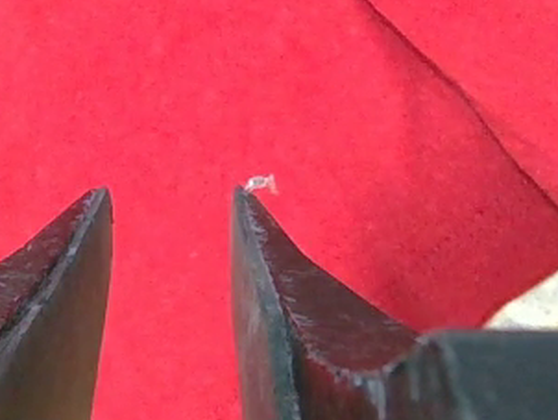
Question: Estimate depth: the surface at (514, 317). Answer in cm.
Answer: 23.4cm

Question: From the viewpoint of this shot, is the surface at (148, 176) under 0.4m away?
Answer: Yes

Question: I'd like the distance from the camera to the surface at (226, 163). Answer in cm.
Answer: 23.1cm

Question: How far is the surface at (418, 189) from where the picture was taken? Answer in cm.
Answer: 22.6cm

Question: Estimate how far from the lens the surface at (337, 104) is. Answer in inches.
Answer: 8.8in

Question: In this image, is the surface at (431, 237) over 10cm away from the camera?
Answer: Yes

